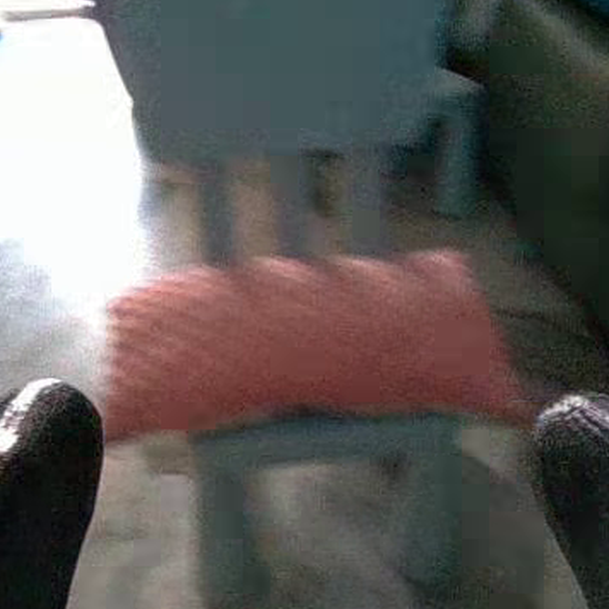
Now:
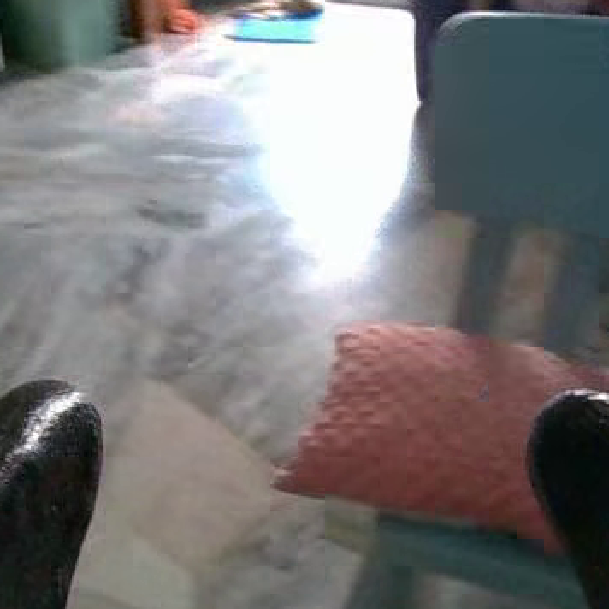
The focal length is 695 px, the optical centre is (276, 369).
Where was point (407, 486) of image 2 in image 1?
[206, 400]
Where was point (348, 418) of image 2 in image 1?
[140, 366]
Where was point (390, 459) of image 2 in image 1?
[185, 383]
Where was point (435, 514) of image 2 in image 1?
[236, 414]
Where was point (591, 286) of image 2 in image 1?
[304, 199]
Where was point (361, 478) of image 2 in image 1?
[166, 408]
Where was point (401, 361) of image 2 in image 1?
[169, 304]
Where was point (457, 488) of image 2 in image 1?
[246, 386]
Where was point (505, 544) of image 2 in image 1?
[301, 421]
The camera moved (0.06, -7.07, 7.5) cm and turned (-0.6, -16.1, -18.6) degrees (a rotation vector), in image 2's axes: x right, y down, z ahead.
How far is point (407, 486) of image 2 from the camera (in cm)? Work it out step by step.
Same point in image 1: (206, 400)
Lens distortion: small
Without the rotation = (206, 400) rotated by (0.6, 16.1, 18.6) degrees = (394, 401)
Disparity in y = 401 - 486 = -85 px
Pixels from centre = 401 - 369 = 32 px
Depth = (focal length * move down - pixels from centre * move ahead) / disparity = (695 * (-7.07) - 32 * 7.5) / (-85) = (-4913.65 - 240) / (-85) = -5153.65 / (-85) = 60.6 cm
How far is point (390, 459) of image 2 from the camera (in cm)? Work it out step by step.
Same point in image 1: (185, 383)
Lens distortion: small
Without the rotation = (185, 383) rotated by (0.6, 16.1, 18.6) degrees = (380, 378)
Disparity in y = 378 - 459 = -81 px
Pixels from centre = 378 - 369 = 9 px
Depth = (focal length * move down - pixels from centre * move ahead) / disparity = (695 * (-7.07) - 9 * 7.5) / (-81) = (-4913.65 - 67.5) / (-81) = -4981.15 / (-81) = 61.5 cm
